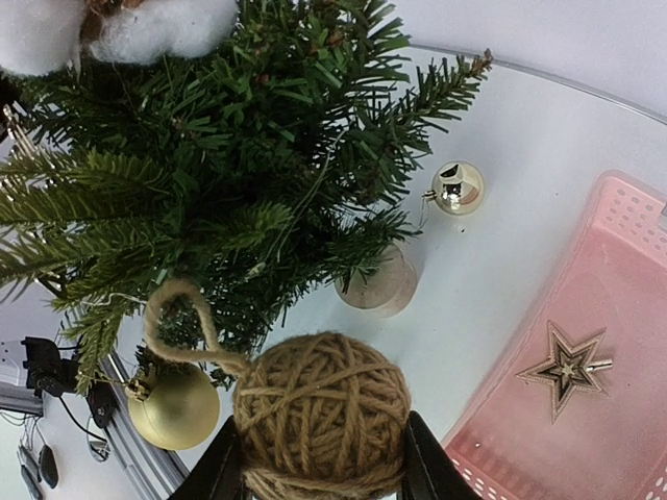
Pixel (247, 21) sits 9.4 centimetres from the camera.
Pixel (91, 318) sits 12.0 centimetres from the camera.
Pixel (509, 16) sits 34.6 centimetres from the camera.
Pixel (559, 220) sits 31.7 centimetres from the camera.
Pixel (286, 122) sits 10.5 centimetres from the camera.
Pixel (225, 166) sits 11.1 centimetres from the camera.
